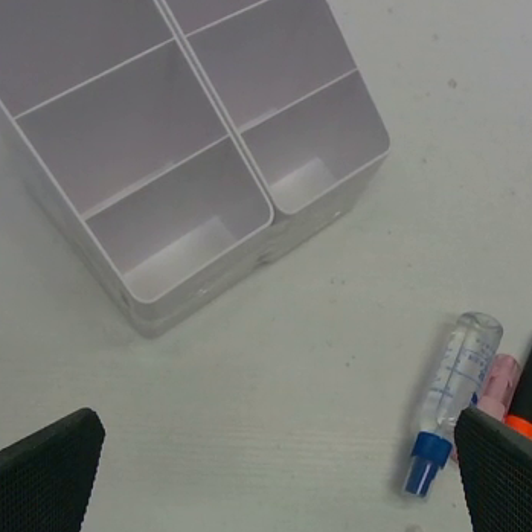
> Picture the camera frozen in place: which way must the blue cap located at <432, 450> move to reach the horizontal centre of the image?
left
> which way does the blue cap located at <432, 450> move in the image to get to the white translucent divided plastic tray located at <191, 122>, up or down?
up
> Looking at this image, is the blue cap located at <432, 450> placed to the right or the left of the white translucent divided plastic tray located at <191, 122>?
right
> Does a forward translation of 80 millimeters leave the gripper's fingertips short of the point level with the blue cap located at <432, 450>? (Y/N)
Y
